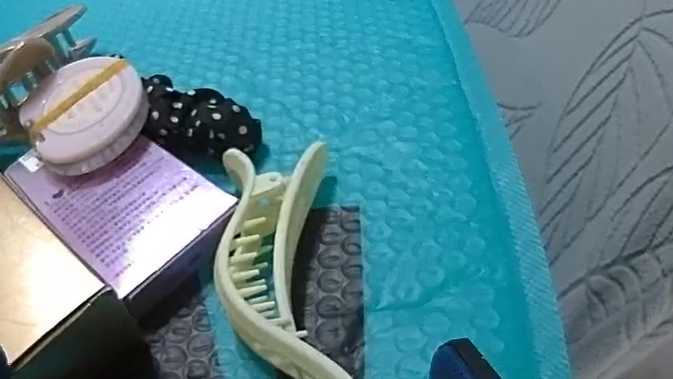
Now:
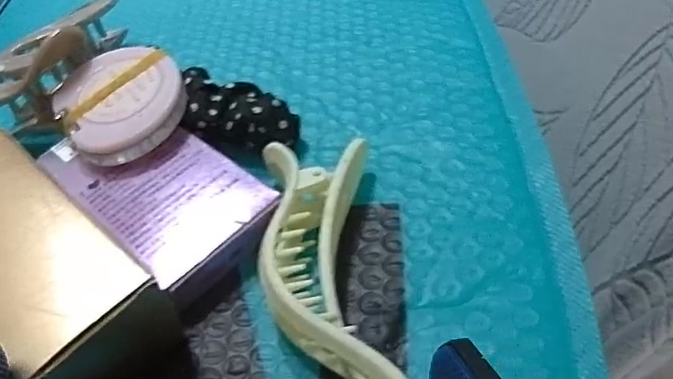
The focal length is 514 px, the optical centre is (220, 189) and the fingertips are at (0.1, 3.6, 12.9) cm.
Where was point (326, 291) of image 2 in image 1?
[279, 296]
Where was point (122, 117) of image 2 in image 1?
[84, 127]
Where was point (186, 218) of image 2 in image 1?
[146, 226]
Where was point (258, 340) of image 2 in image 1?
[217, 344]
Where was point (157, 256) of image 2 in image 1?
[117, 264]
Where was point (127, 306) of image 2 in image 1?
[83, 313]
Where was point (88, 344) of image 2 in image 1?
[47, 350]
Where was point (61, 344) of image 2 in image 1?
[21, 350]
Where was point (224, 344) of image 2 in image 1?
[184, 349]
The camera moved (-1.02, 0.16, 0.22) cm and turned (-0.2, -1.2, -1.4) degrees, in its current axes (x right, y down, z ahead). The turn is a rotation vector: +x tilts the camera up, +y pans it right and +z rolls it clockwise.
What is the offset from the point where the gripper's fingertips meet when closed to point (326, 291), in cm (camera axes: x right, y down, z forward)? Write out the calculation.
Same point in image 1: (279, 296)
Lens distortion: small
With the camera's turn undone = (279, 296) rotated by (0.2, 1.2, 1.4) degrees = (287, 296)
Parallax in x = 287 − 326 = -39 px
Pixels from centre = 287 − 220 = 67 px
Depth = (focal length × move right − pixels from centre × move ahead) ÷ parallax = (514 × (-1.02) − 67 × 0.22) ÷ (-39) = (-524.28 − 14.74) ÷ (-39) = -539.02 ÷ (-39) = 13.8 cm
Right of the camera = (x − centre x) × depth ÷ focal length = (326 − 220) × 13.8 ÷ 514 = 2.8 cm
Down from the camera = (y − centre y) × depth ÷ focal length = (291 − 189) × 13.8 ÷ 514 = 2.7 cm
Offset = (right, down, depth) − fingertips = (2.8, 2.7, 13.8) − (0.1, 3.6, 12.9) = (2.7, -0.9, 0.9) cm
Would closing now pinch that exact spot? maybe
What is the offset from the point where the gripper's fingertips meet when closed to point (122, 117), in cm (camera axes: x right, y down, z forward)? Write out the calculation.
Same point in image 1: (84, 127)
Lens distortion: too large to triangulate
Depth ≈ 18.2 cm
Right of the camera = (x − centre x) × depth ÷ focal length = (122 − 220) × 18.2 ÷ 514 = -3.5 cm
Down from the camera = (y − centre y) × depth ÷ focal length = (117 − 189) × 18.2 ÷ 514 = -2.5 cm
Offset = (right, down, depth) − fingertips = (-3.5, -2.5, 18.2) − (0.1, 3.6, 12.9) = (-3.6, -6.1, 5.3) cm
Would closing now pinch that exact spot? no
